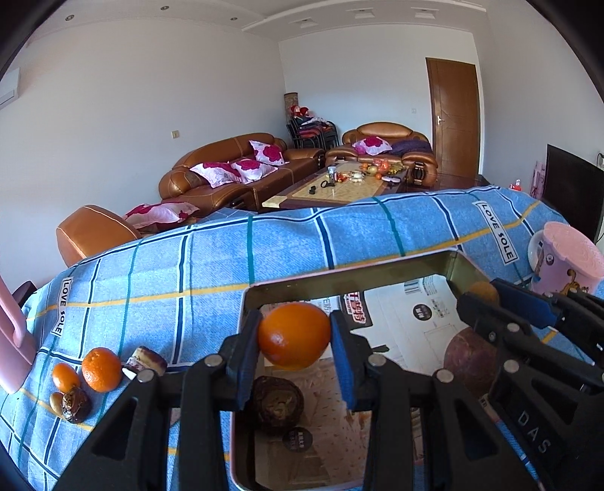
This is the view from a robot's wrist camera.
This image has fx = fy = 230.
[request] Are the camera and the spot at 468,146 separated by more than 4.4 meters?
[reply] no
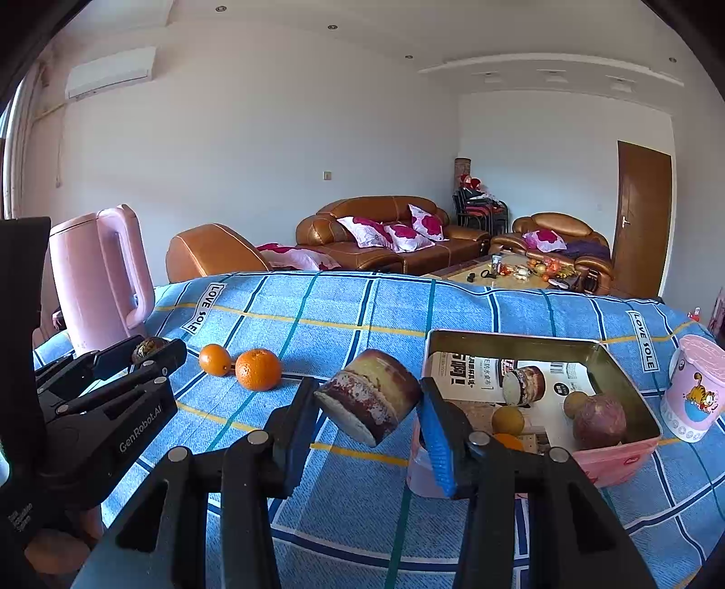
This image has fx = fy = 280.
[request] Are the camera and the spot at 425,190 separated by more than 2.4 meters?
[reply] yes
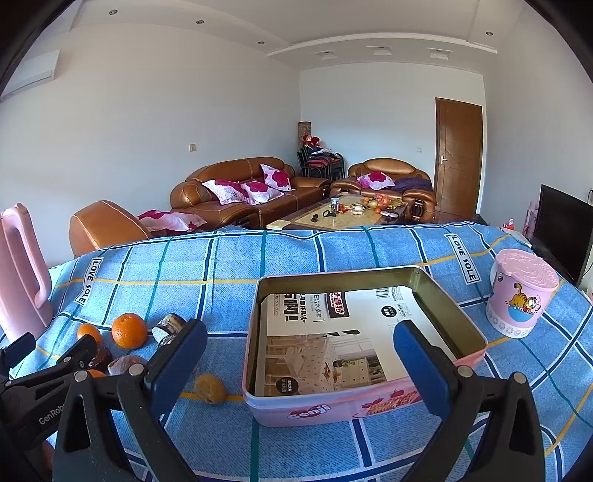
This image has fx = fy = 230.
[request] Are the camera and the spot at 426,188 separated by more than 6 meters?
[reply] no
